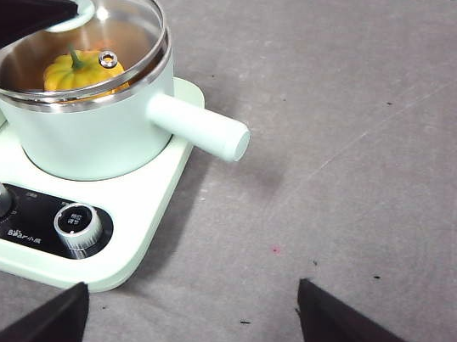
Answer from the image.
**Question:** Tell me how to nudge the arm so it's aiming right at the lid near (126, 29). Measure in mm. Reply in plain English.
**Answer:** The offset is 63 mm to the left and 93 mm up.

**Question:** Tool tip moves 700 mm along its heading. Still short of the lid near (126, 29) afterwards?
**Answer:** no

